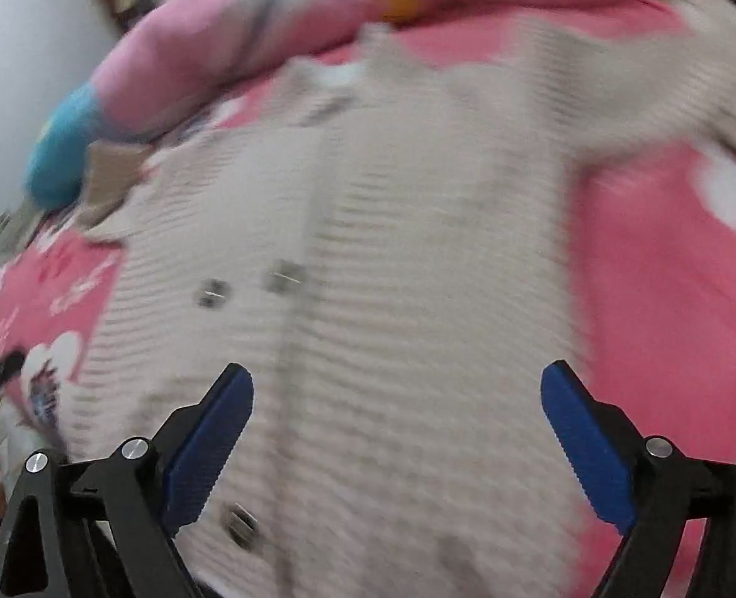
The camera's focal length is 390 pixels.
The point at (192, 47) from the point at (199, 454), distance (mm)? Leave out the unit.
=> 688
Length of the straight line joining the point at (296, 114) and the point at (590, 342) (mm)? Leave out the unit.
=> 375
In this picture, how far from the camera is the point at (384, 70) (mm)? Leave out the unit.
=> 381
